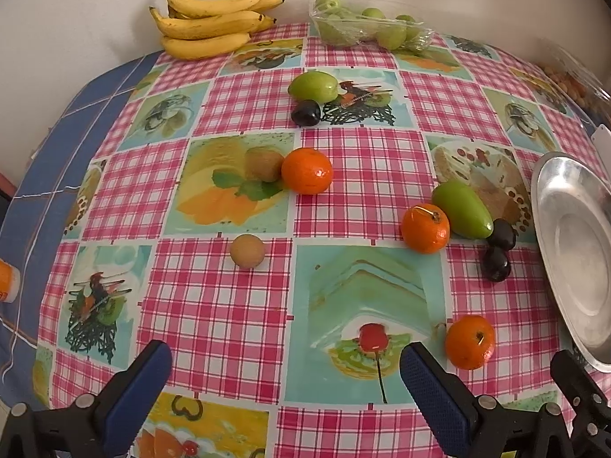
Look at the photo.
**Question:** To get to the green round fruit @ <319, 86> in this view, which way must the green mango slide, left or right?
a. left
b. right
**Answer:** a

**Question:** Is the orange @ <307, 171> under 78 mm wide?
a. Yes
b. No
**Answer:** a

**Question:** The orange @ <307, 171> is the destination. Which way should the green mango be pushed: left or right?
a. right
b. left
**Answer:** b

